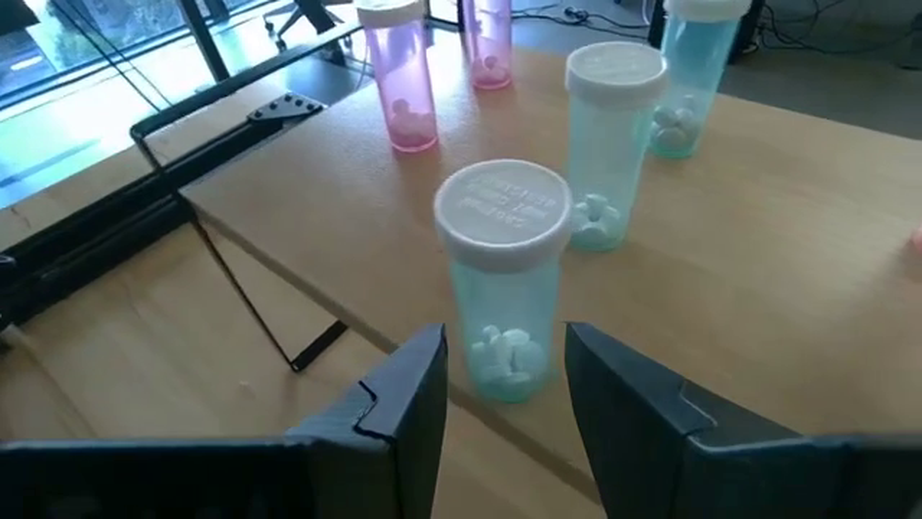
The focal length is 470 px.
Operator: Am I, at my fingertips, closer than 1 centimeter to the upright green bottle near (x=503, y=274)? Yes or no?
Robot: no
